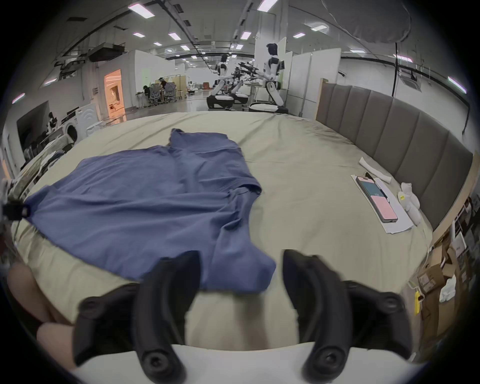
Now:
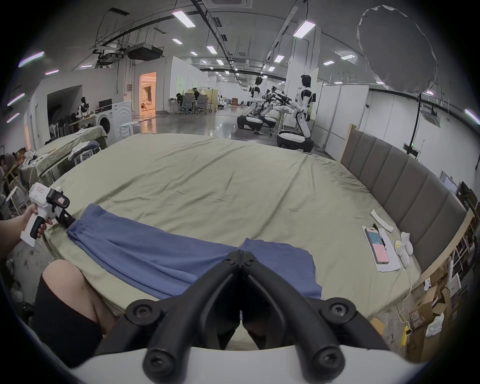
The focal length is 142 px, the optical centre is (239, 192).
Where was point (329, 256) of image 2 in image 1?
[307, 215]
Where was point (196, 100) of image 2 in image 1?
[164, 89]
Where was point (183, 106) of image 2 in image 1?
[151, 97]
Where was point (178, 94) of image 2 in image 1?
[144, 87]
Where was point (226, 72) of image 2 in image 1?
[193, 57]
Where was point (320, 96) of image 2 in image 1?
[291, 66]
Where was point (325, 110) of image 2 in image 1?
[298, 79]
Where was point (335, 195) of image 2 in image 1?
[310, 145]
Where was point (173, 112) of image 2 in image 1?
[142, 106]
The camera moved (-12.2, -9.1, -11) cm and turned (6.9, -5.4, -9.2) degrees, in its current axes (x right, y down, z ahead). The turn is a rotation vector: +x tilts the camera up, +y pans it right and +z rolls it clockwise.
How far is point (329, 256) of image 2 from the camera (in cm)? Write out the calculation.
Same point in image 1: (307, 215)
Lens distortion: too large to triangulate
Depth by eye ≈ 31.5 cm
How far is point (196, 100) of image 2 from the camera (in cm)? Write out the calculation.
Same point in image 1: (164, 89)
Lens distortion: too large to triangulate
Depth by eye ≈ 562.8 cm
